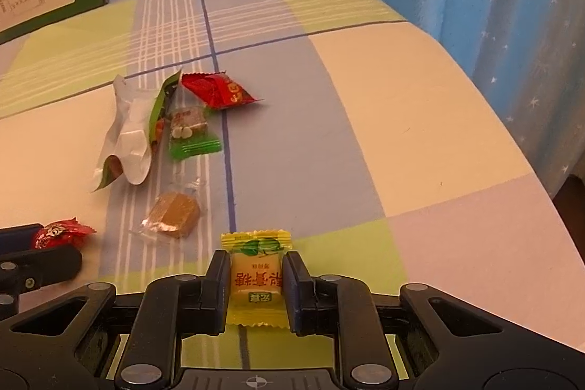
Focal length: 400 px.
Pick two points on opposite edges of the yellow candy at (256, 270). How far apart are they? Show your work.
Physical size ≈ 3.8 cm
Opposite edges: (256, 231), (256, 327)
Size in pixels = 327 - 231 = 96 px
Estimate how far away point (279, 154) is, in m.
0.226
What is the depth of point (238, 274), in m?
0.138
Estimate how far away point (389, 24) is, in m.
0.304
